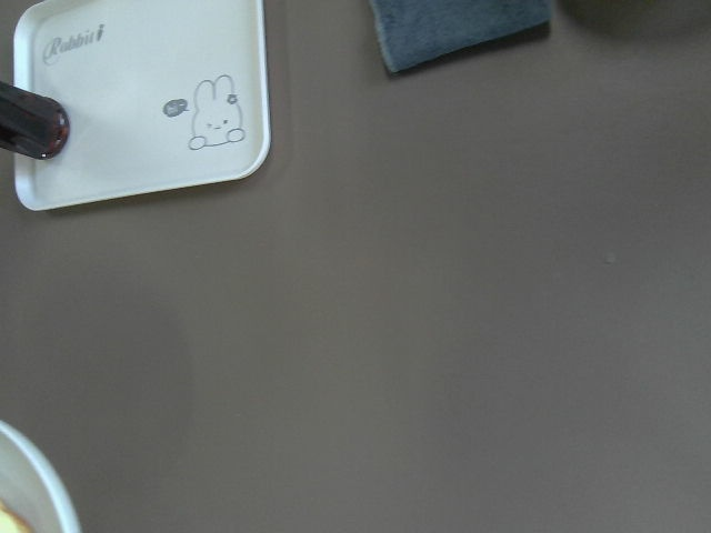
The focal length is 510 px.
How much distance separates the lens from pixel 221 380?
444 millimetres

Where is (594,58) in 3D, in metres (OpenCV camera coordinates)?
(0.162, -0.141, 0.350)

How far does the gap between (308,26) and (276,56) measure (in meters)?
0.037

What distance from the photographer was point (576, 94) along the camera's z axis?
1.159 feet

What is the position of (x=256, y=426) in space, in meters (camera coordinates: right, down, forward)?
(-0.084, 0.136, 0.430)

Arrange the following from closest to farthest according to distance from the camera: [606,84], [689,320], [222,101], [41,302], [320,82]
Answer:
[689,320] < [606,84] < [320,82] < [222,101] < [41,302]

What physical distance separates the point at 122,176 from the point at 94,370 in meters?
0.189

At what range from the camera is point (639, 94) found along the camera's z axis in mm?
340

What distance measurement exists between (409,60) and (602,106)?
142 mm

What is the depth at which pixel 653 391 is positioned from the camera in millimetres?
331

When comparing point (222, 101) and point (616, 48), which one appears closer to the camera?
point (616, 48)

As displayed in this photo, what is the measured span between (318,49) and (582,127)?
0.217 metres

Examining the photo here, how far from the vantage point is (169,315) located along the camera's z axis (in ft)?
1.529

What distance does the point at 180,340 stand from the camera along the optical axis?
18.15 inches

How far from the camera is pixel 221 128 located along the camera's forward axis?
0.452 m

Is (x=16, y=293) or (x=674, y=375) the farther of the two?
(x=16, y=293)

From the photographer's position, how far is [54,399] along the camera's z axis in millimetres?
512

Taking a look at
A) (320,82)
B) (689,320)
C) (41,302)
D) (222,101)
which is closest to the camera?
(689,320)

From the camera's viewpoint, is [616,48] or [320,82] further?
[320,82]

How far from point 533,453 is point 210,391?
267 mm

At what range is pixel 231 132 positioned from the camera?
449 millimetres

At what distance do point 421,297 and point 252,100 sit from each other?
0.223 m

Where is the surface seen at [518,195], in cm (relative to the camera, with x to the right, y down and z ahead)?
(11.4, -4.9, 36.3)
